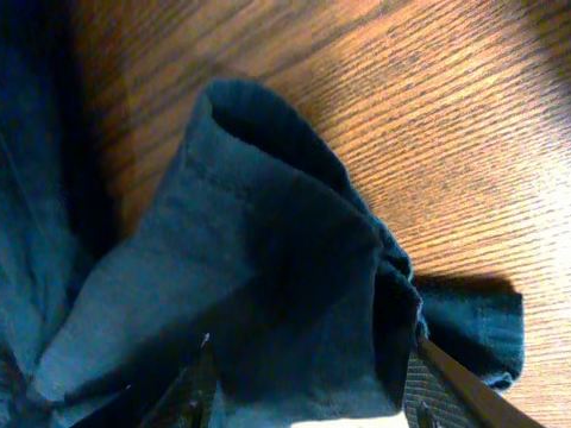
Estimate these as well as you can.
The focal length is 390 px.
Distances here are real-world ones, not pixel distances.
line length the spot at pixel column 407, row 250 to the spot at pixel column 44, row 241: 14 cm
distance from camera to the spot at pixel column 43, row 211: 16 cm
closer to camera (the spot at pixel column 516, row 90 vs the spot at pixel column 349, row 137): the spot at pixel column 516, row 90
the spot at pixel column 407, row 250 distance from viewpoint: 13 cm
the spot at pixel column 516, row 90 to the spot at pixel column 43, row 211 straight line: 17 cm
